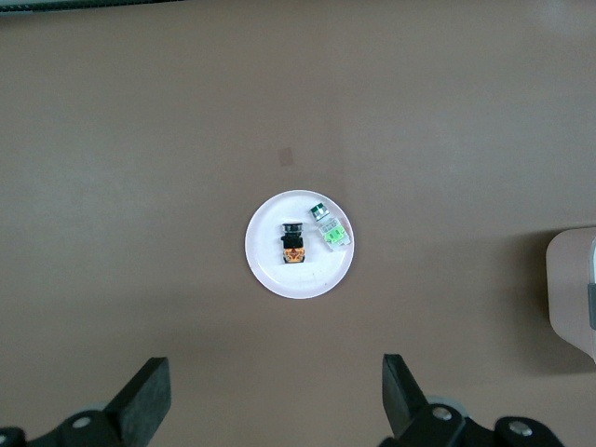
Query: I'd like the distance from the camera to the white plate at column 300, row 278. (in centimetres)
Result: 63.0cm
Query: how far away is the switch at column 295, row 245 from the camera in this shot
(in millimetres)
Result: 603mm
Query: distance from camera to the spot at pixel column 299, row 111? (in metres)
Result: 0.616m
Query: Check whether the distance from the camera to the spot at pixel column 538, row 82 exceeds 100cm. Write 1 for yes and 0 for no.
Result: 0
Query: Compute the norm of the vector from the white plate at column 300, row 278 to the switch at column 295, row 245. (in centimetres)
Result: 6.6cm
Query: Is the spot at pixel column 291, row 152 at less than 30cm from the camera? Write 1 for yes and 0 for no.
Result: 0
